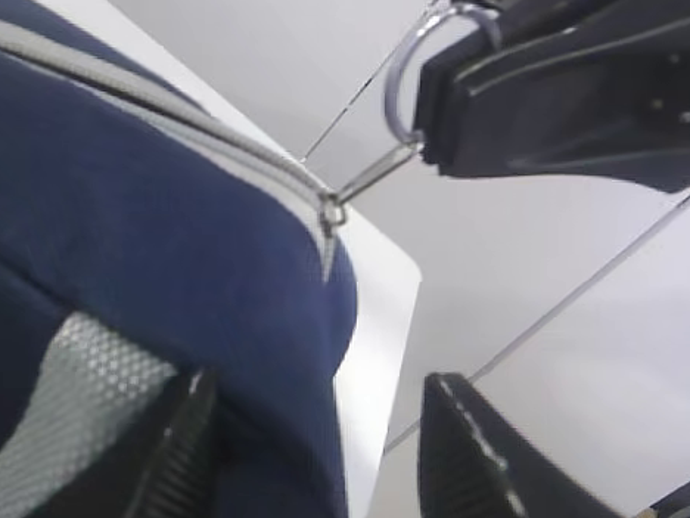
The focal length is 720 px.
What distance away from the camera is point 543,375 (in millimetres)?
1150

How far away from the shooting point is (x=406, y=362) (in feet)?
3.83

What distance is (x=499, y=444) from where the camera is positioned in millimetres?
94

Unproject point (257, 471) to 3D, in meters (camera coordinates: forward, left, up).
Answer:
(0.121, 0.015, -0.035)

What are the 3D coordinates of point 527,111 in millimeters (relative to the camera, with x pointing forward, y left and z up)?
(156, -39, 31)

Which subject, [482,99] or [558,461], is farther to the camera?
[558,461]

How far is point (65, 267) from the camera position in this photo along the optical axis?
11.5 cm

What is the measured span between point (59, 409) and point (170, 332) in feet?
0.07

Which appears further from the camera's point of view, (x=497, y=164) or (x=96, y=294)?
(x=497, y=164)

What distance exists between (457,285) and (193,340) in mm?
982

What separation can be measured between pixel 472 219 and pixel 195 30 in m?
0.46

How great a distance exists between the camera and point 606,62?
0.530 ft

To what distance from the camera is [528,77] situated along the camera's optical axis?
0.493 ft

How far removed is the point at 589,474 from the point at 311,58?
82.5cm

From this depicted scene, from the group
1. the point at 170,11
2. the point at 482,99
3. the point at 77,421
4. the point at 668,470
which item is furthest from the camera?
the point at 668,470

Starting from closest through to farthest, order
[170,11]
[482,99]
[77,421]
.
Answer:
[77,421]
[482,99]
[170,11]

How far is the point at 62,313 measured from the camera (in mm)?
112

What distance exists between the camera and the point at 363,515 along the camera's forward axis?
0.49 metres

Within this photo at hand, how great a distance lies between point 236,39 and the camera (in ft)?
3.13

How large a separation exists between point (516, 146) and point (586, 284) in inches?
37.35

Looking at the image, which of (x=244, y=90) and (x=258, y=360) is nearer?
(x=258, y=360)

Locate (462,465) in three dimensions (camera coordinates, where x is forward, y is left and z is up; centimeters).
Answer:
(9.6, -1.5, -2.7)

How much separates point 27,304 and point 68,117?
0.125ft
